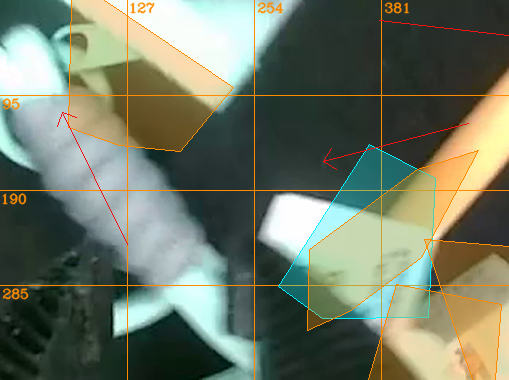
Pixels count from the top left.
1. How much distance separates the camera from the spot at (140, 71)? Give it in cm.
Estimated at 13.1 cm.
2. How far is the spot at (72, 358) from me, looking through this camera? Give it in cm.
The depth is 11.1 cm.
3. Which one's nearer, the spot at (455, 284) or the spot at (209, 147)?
The closer one is the spot at (209, 147).
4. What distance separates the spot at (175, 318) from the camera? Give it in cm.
14.8 cm, roughly.
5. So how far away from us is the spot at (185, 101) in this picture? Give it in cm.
13.5 cm.
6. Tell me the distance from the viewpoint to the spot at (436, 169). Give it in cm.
About 14.9 cm from the camera.
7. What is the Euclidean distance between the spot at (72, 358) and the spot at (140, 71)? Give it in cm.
Roughly 5.2 cm in a straight line.
